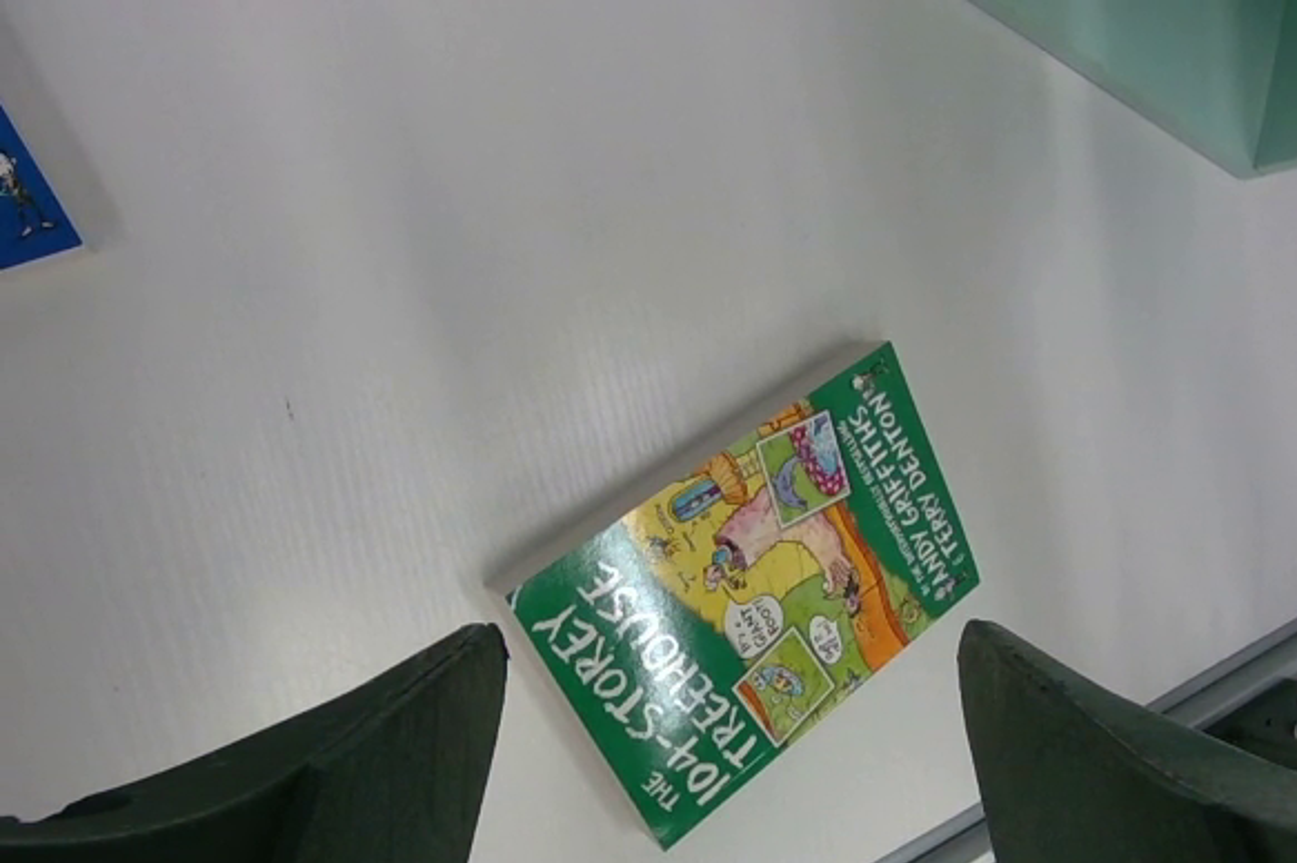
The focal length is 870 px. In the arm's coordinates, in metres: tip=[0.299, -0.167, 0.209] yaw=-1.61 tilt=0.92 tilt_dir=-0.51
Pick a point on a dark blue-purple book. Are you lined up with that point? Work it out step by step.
Dark blue-purple book: pixel (36, 227)
Spot straight below the gripper: (463, 554)
Error right in the picture ≈ -0.116 m
Error up in the picture ≈ 0.096 m
Picture right, in the arm's axes = (cos(yaw), sin(yaw)) = (cos(-1.61), sin(-1.61)) = (-0.039, -0.999)
Picture up, in the arm's axes = (-sin(yaw), cos(yaw)) = (0.999, -0.039)
Move = error right × picture right + error up × picture up = -0.116 × (-0.039, -0.999) + 0.096 × (0.999, -0.039) = (0.100, 0.112) m
Goal = tip + move = (0.299, -0.167) + (0.100, 0.112) = (0.399, -0.055) m
Distance to move = √(0.100² + 0.112²) = 0.150 m
Lined up (within 0.02 m)? 0.150 ≥ 0.02, so no
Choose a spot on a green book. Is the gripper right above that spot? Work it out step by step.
Green book: pixel (704, 623)
Spot straight below the gripper: (463, 554)
Error right in the picture ≈ 0.089 m
Error up in the picture ≈ -0.032 m
Picture right, in the arm's axes = (cos(yaw), sin(yaw)) = (cos(-1.61), sin(-1.61)) = (-0.039, -0.999)
Picture up, in the arm's axes = (-sin(yaw), cos(yaw)) = (0.999, -0.039)
Move = error right × picture right + error up × picture up = 0.089 × (-0.039, -0.999) + (-0.032) × (0.999, -0.039) = (-0.035, -0.088) m
Goal = tip + move = (0.299, -0.167) + (-0.035, -0.088) = (0.264, -0.255) m
Distance to move = √((-0.035)² + (-0.088)²) = 0.095 m
Lined up (within 0.02 m)? 0.095 ≥ 0.02, so no
